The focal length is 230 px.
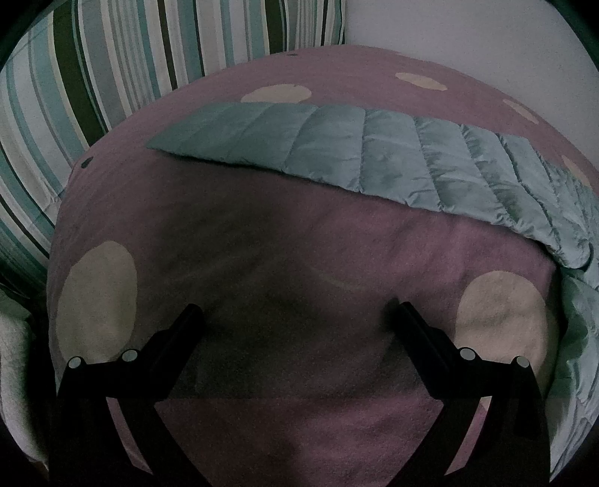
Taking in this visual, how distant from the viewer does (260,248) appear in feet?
0.408

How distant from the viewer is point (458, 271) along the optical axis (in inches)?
4.24

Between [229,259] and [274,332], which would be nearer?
[274,332]

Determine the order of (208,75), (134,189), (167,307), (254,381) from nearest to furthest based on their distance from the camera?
(254,381) < (167,307) < (134,189) < (208,75)

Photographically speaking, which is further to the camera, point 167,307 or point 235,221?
point 235,221

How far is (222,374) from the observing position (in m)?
0.088

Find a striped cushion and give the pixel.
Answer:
(112, 75)

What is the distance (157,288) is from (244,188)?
0.287 feet

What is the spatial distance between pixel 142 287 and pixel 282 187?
0.111m

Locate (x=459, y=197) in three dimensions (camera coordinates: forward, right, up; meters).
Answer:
(0.119, 0.102, 0.030)

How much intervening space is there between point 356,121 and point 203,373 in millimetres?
216

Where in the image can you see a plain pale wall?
[468,38]

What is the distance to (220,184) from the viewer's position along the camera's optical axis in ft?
0.521

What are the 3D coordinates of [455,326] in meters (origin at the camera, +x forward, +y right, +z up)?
(0.091, 0.079, -0.041)

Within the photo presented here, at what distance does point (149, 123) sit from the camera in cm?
28.6

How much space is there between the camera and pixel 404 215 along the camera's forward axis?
13.1 centimetres

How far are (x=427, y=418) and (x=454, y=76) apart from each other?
67.6 centimetres

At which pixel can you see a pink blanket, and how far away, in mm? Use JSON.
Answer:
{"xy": [300, 255], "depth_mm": 121}

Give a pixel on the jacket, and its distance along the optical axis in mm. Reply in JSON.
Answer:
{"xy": [374, 154], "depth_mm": 152}

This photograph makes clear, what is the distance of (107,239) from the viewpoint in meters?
0.140

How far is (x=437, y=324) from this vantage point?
94 millimetres
